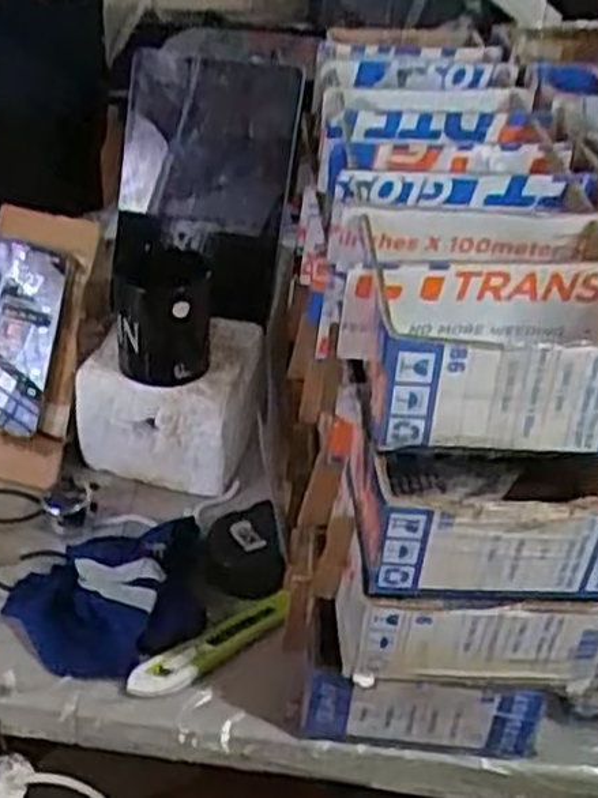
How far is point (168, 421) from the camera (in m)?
0.844
